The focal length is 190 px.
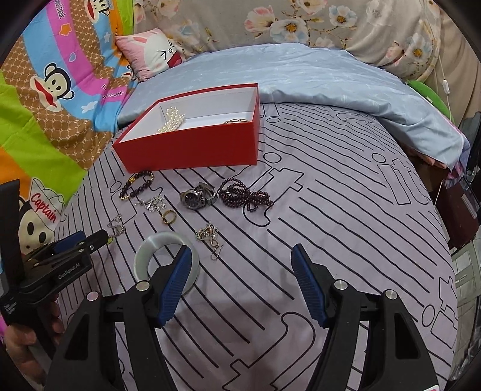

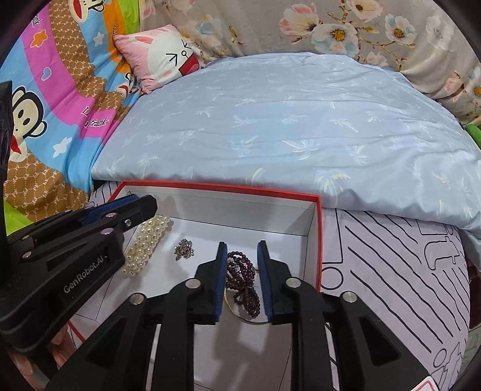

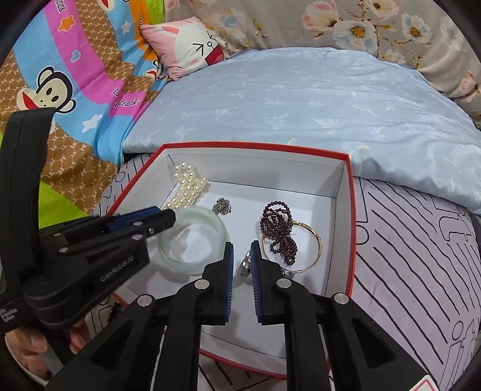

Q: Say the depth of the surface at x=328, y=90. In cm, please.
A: I'd estimate 32.2 cm.
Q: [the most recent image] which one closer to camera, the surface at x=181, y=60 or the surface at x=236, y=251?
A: The surface at x=236, y=251 is the nearer one.
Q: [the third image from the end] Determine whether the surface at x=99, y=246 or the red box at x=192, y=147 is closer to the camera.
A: The surface at x=99, y=246 is in front.
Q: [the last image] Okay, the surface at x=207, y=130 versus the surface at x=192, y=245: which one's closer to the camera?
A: Pretty sure it's the surface at x=192, y=245.
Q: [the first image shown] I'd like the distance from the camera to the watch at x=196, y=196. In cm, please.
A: Approximately 21.3 cm.
